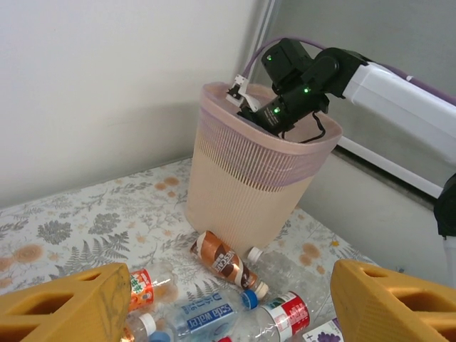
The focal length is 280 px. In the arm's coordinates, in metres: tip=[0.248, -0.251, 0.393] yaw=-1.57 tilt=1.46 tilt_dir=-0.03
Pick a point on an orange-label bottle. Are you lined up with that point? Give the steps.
Orange-label bottle: pixel (140, 278)
Spot straight below the gripper: below the image
Error right in the image ≈ -0.065 m
Error up in the image ≈ 0.222 m
Image right, in the arm's axes = (cos(yaw), sin(yaw)) = (cos(-1.57), sin(-1.57)) = (0.001, -1.000)
Image up, in the arm's axes = (-sin(yaw), cos(yaw)) = (1.000, 0.001)
Move = error right × image right + error up × image up = -0.065 × (0.001, -1.000) + 0.222 × (1.000, 0.001) = (0.222, 0.065) m
Goal = tip + move = (0.248, -0.251) + (0.222, 0.065) = (0.470, -0.186) m
Length of the move = √(0.222² + 0.065²) = 0.231 m
Lined up (within 0.02 m)? 0.231 ≥ 0.02, so no
